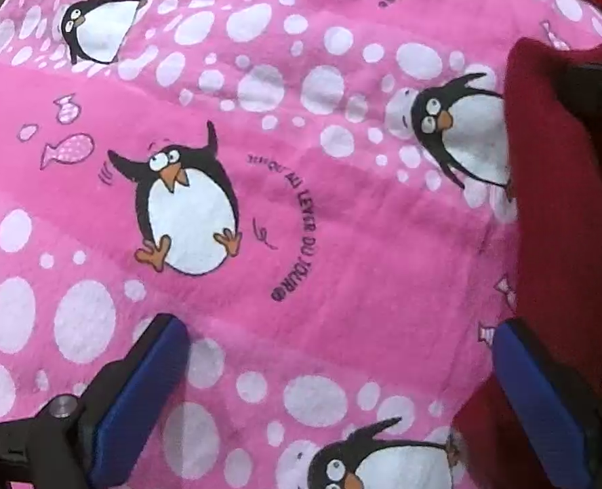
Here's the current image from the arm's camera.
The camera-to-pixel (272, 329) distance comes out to 12 cm.
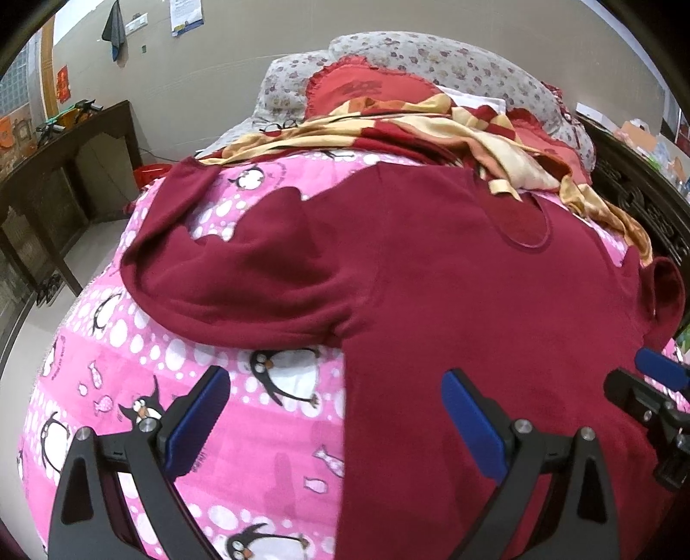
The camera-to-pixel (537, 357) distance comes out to 16 cm.
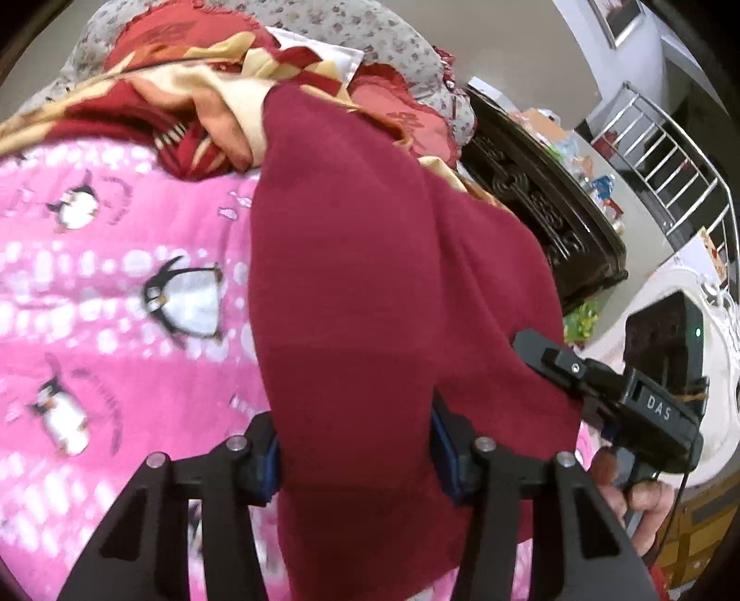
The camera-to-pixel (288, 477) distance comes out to 8 cm.
